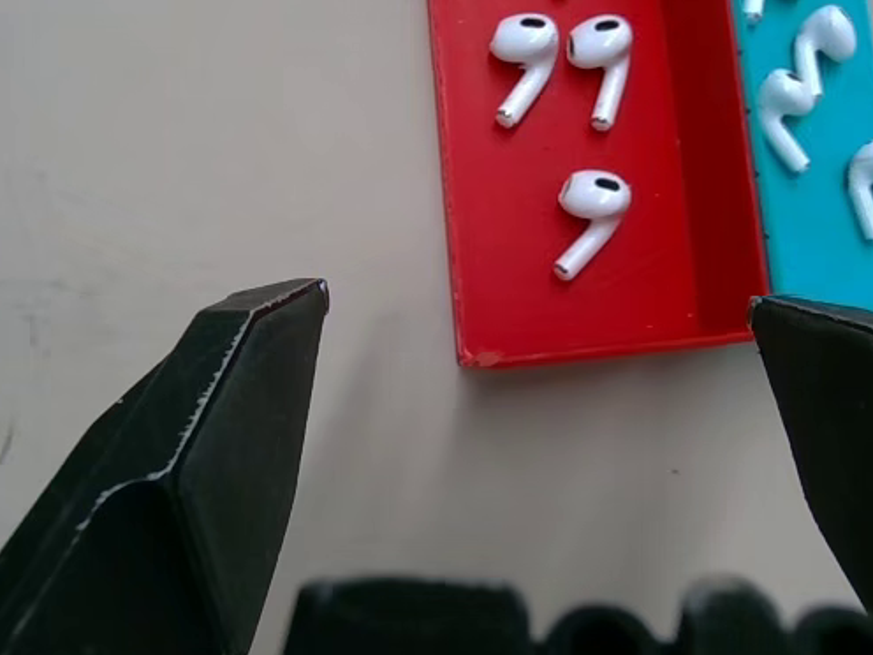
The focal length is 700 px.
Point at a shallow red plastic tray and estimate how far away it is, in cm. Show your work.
Position in the image: (671, 284)
Edge pixels: (438, 108), (738, 82)
Size in the image = sqrt((738 - 438)**2 + (108 - 82)**2) = 301 px
Physical size ~ 7.9 cm
Distance = focal length * physical size / size in the image = 700 * 7.9 / 301 = 18.4 cm
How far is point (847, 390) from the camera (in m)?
0.08
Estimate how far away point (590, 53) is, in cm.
19.1
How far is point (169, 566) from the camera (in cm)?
6.1
